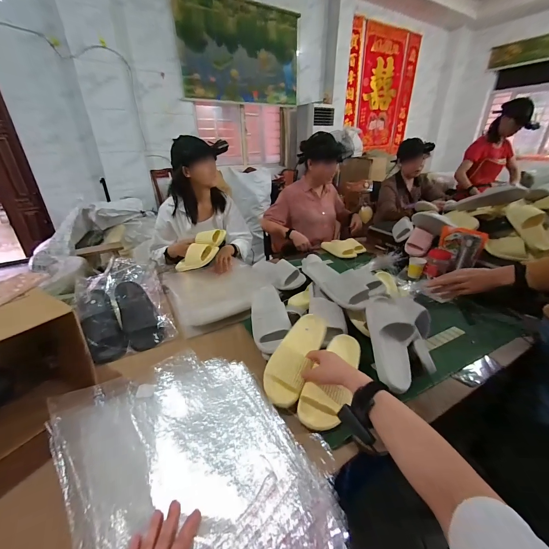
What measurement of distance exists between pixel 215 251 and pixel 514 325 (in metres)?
1.190

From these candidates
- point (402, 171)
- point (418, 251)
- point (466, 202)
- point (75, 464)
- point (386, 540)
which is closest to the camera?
point (75, 464)

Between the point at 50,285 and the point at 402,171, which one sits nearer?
the point at 50,285

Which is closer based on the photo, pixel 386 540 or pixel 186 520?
pixel 186 520

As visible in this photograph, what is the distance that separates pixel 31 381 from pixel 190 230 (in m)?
0.869

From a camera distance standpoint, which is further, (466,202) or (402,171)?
(402,171)

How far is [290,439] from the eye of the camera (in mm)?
511

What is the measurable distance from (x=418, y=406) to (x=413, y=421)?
23.5cm

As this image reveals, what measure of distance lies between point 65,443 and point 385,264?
1401mm

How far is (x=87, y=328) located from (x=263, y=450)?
62.3 centimetres

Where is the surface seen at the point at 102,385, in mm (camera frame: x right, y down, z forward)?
(-383, 247, 580)

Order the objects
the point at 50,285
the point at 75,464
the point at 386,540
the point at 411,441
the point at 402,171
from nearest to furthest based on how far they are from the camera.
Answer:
1. the point at 411,441
2. the point at 75,464
3. the point at 386,540
4. the point at 50,285
5. the point at 402,171

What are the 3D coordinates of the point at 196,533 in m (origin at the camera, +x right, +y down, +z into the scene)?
(-0.119, 0.395, 0.398)

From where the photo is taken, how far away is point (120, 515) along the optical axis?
409 mm

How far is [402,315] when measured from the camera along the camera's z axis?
77.9cm

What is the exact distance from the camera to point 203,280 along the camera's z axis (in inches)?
48.10

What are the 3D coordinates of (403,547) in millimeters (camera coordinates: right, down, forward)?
(344, 728, 697)

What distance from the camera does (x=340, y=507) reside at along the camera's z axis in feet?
1.474

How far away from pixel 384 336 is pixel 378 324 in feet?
0.107

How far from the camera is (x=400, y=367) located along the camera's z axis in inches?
25.85

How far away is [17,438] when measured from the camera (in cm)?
54.9

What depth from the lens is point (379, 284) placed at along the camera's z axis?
0.923 meters

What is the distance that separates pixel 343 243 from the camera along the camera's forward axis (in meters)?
1.629
